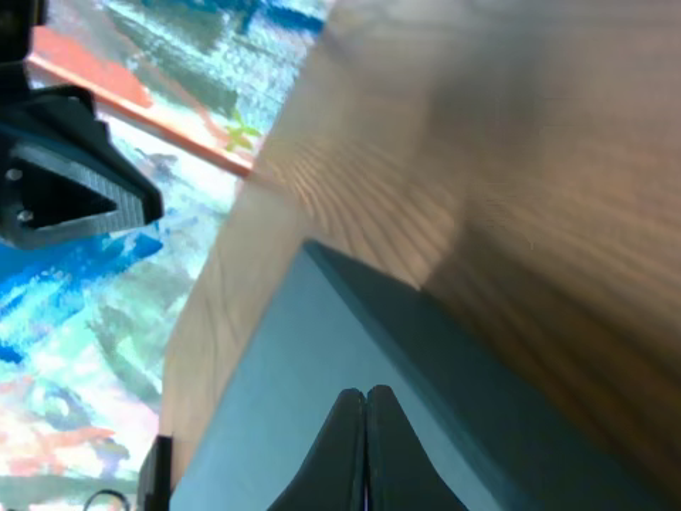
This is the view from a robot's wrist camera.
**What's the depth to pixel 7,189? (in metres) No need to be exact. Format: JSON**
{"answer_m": 0.22}

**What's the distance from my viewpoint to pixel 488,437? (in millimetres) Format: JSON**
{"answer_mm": 108}

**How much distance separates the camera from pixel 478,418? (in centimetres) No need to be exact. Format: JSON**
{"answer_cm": 12}

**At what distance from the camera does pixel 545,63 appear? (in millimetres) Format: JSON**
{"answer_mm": 257}

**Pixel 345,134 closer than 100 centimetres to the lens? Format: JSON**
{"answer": true}

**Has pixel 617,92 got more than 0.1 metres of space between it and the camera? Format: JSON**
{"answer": true}

